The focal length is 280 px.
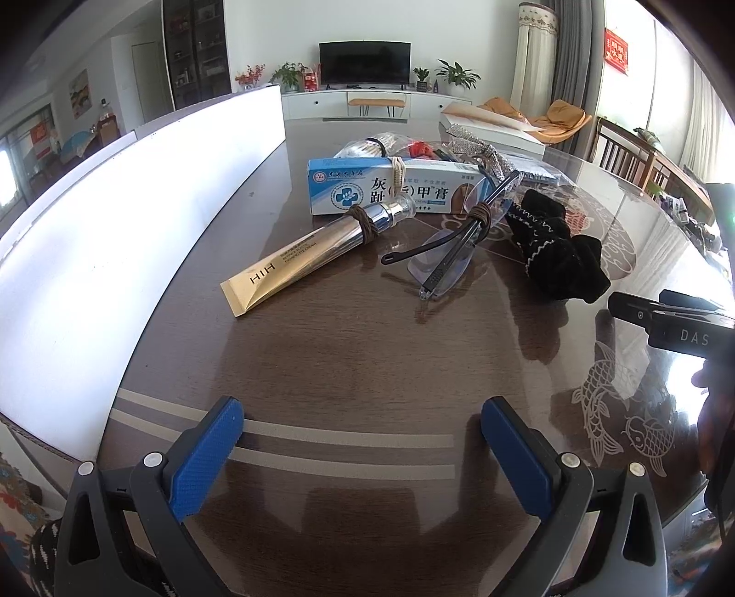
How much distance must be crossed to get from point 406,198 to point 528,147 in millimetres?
457

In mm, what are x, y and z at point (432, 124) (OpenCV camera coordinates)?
(155, -415, 484)

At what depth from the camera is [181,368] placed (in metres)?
0.129

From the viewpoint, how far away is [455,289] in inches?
6.44

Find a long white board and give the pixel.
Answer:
(115, 230)

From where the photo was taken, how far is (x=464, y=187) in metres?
0.201

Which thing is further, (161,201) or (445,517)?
(161,201)

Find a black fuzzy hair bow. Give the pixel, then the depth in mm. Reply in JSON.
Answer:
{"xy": [558, 255], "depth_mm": 135}

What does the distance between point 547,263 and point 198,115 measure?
0.911 feet

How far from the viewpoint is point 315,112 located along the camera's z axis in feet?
7.431

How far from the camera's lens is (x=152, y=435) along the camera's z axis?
0.104 metres

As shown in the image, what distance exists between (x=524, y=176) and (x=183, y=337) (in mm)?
406

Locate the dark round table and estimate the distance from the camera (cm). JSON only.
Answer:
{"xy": [368, 358], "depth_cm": 13.4}

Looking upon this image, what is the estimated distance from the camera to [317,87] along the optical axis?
2.109m

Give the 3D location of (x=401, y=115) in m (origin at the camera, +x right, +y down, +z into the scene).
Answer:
(0.409, -2.008, 2.248)

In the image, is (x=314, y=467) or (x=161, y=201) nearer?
(x=314, y=467)

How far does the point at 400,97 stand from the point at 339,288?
290.3 centimetres

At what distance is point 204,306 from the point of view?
156mm

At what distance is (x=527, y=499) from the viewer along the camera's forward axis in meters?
0.061
